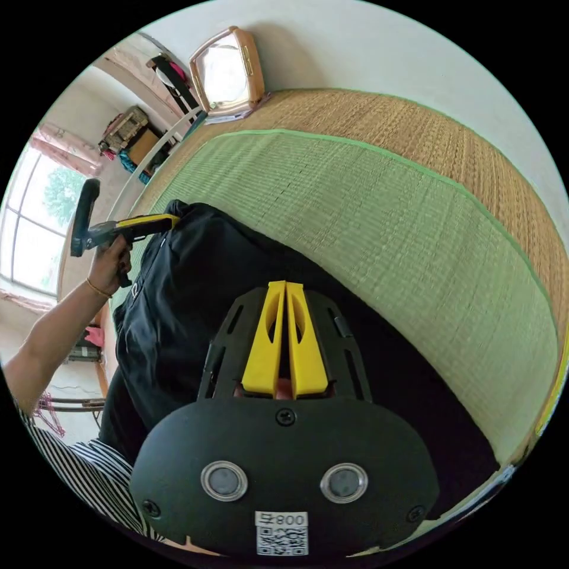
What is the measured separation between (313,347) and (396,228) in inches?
5.63

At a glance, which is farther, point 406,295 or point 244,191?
point 244,191

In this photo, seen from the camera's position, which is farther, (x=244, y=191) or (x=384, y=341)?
(x=244, y=191)

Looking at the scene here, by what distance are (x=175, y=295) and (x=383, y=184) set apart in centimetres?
30.4

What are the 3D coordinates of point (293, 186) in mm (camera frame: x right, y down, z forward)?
(8, -130, 189)

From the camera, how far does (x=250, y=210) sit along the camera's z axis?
20.7 centimetres

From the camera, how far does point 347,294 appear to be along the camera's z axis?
5.68 inches

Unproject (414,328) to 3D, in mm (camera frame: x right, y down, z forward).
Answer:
(111, 35, 117)

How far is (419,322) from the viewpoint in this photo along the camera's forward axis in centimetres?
11.6

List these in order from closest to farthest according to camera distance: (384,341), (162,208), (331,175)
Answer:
(384,341)
(331,175)
(162,208)

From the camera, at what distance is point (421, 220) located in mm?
127

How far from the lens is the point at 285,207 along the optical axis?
0.187 metres

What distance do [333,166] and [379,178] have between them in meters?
0.060

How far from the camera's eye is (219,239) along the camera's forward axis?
0.203 m

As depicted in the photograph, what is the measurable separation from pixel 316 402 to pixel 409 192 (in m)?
0.209

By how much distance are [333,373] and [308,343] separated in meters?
0.019

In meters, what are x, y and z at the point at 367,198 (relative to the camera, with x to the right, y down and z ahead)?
(0.088, -0.097, 0.152)

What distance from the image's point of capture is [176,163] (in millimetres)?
382

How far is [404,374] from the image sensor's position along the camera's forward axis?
0.361 ft

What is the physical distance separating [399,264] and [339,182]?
11.6cm

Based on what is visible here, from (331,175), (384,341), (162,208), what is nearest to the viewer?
(384,341)

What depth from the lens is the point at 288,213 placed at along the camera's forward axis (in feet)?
0.602

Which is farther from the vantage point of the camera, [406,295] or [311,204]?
[311,204]
